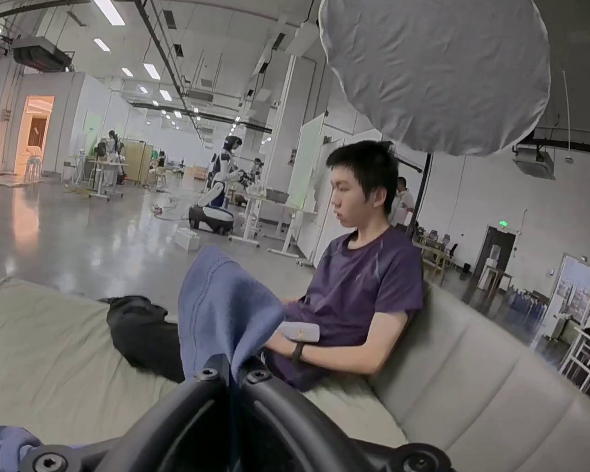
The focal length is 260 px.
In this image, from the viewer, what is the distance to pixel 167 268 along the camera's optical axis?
2.231 meters

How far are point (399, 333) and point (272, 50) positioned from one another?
280.23 inches

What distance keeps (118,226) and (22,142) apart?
5076 millimetres

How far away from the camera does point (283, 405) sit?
0.068 metres

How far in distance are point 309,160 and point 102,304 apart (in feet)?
11.905

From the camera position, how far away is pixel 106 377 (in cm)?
42.4

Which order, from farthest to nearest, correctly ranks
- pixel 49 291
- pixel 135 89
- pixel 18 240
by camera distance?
pixel 135 89
pixel 18 240
pixel 49 291

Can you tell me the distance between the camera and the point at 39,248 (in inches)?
65.82

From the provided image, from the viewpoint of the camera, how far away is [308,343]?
2.090 feet

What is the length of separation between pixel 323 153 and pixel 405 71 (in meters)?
3.299

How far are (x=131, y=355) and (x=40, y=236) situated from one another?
9.103ft

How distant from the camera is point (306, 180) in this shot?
12.609 ft

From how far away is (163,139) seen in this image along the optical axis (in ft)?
19.435

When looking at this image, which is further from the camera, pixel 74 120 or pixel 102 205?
pixel 74 120

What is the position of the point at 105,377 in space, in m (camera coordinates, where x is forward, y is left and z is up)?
(0.423, 0.413, -0.326)

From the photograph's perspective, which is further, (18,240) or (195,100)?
(195,100)

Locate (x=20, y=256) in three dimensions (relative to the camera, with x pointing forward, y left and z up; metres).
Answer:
(1.401, 2.375, -0.157)

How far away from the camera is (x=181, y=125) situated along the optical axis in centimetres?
609.1

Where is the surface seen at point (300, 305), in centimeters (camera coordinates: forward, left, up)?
(73.4, -2.0, -19.7)

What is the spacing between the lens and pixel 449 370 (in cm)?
50.2

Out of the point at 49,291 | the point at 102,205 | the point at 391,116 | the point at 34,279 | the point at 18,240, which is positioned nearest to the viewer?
the point at 49,291

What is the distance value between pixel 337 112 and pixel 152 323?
642.8 cm
